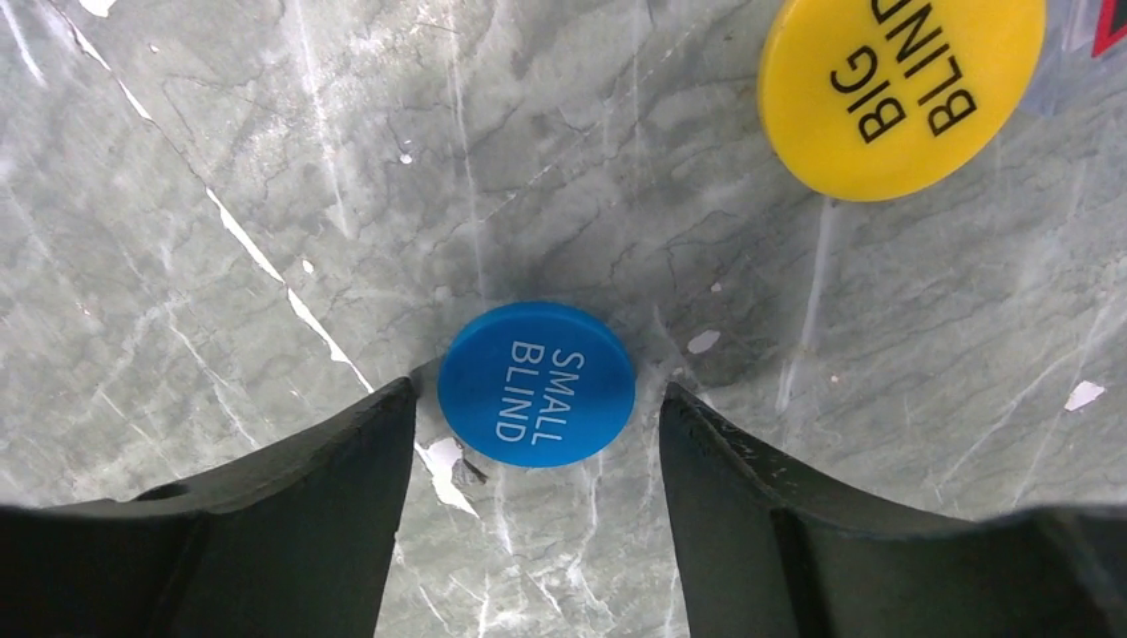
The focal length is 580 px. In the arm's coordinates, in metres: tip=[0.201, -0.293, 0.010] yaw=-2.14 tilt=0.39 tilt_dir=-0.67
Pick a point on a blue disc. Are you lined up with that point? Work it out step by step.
Blue disc: pixel (537, 372)
Going straight down, the gripper lands at: (538, 389)
Offset right in the picture ≈ 0.000 m
Offset up in the picture ≈ 0.008 m
Picture right, in the arm's axes = (cos(yaw), sin(yaw)) = (cos(-2.14), sin(-2.14)) = (-0.539, -0.842)
Picture up, in the arm's axes = (-sin(yaw), cos(yaw)) = (0.842, -0.539)
Move = offset right × picture right + offset up × picture up = 0.000 × (-0.539, -0.842) + 0.008 × (0.842, -0.539) = (0.007, -0.004) m
New position = tip + move = (0.201, -0.293) + (0.007, -0.004) = (0.208, -0.297) m
Length of the move = √(0.007² + (-0.004)²) = 0.008 m
Lined up (within 0.02 m)? 0.008 < 0.02, so yes
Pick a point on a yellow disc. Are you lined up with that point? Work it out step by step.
Yellow disc: pixel (893, 76)
Going straight down, the gripper lands at: (538, 389)
Offset right in the picture ≈ 0.067 m
Offset up in the picture ≈ 0.076 m
Picture right, in the arm's axes = (cos(yaw), sin(yaw)) = (cos(-2.14), sin(-2.14)) = (-0.539, -0.842)
Picture up, in the arm's axes = (-sin(yaw), cos(yaw)) = (0.842, -0.539)
Move = offset right × picture right + offset up × picture up = 0.067 × (-0.539, -0.842) + 0.076 × (0.842, -0.539) = (0.028, -0.097) m
New position = tip + move = (0.201, -0.293) + (0.028, -0.097) = (0.229, -0.390) m
Length of the move = √(0.028² + (-0.097)²) = 0.101 m
Lined up (within 0.02 m)? 0.101 ≥ 0.02, so no
